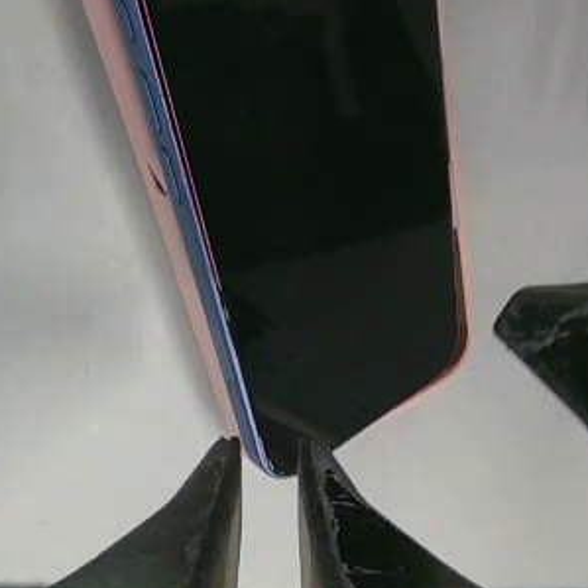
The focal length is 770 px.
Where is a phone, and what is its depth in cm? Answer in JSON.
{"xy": [264, 18], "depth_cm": 14.8}
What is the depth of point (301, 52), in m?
0.154
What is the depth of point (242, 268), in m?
0.167
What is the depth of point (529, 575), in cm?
29.8
